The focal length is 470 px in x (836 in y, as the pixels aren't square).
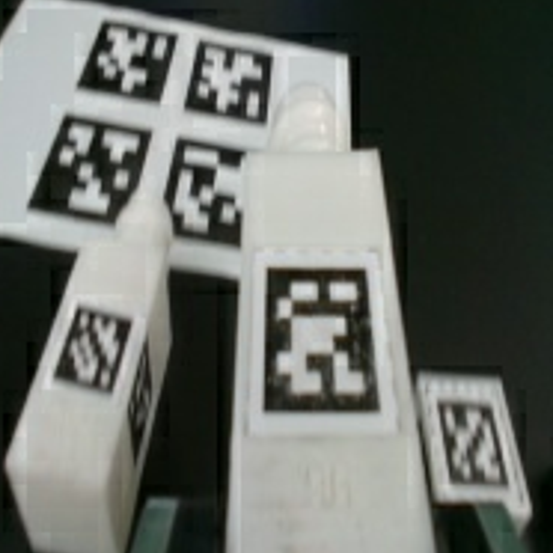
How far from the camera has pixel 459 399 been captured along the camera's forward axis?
161 millimetres

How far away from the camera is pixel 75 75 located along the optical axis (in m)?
0.28

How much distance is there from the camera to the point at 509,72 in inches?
12.56

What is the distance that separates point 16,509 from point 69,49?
0.585 ft

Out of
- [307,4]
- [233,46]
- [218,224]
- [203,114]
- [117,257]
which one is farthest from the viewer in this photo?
[307,4]

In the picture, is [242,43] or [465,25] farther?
[465,25]

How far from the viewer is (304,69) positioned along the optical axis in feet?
0.98

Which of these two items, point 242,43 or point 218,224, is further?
point 242,43

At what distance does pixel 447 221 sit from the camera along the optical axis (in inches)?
9.78

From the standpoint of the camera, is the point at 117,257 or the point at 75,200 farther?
the point at 75,200

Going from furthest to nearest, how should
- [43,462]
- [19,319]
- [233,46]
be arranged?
[233,46], [19,319], [43,462]

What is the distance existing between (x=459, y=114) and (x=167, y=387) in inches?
8.10

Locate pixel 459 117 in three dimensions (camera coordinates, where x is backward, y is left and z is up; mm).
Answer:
(-292, -115, 56)

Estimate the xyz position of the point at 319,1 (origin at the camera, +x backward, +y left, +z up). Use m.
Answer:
(-0.341, -0.031, 0.112)

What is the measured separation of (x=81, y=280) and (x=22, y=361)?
43 millimetres

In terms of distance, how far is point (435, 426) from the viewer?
155 mm

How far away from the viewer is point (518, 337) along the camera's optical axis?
0.710 ft

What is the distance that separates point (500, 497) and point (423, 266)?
97 millimetres

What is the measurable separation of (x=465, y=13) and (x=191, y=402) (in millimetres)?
277

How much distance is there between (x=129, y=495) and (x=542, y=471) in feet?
0.52

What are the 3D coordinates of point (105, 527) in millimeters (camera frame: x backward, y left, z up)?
(-147, 53, -44)

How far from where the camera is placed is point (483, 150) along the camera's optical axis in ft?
0.91

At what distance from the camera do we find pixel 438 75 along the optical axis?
1.019ft
